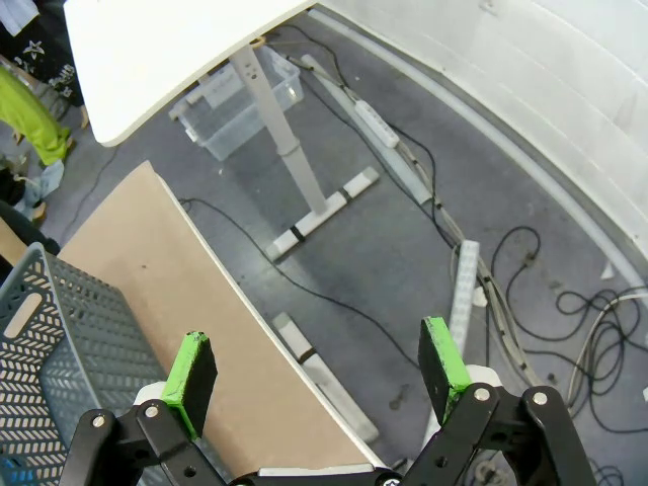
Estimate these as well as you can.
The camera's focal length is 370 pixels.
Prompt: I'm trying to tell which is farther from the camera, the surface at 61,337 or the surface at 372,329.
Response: The surface at 372,329.

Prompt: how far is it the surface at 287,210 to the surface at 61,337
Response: 1.09 metres.

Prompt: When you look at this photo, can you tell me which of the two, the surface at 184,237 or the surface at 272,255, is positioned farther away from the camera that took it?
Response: The surface at 272,255.

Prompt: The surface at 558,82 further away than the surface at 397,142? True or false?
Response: False.

